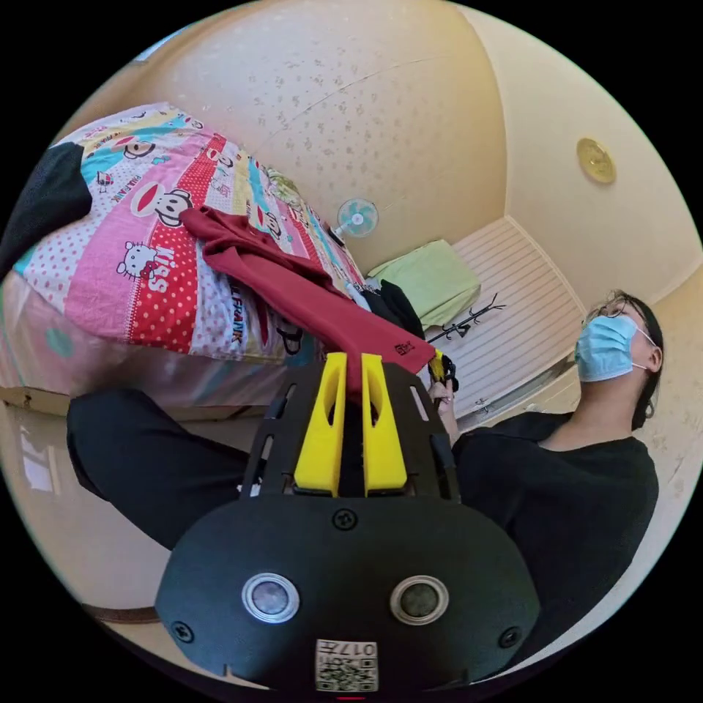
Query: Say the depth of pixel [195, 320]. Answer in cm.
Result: 29.7 cm
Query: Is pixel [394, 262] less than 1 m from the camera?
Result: nope
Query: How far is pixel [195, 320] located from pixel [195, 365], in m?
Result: 0.096 m
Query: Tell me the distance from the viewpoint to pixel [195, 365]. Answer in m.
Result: 0.336 m
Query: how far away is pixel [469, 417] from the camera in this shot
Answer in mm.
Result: 1905 mm
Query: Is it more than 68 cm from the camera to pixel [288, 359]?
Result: nope
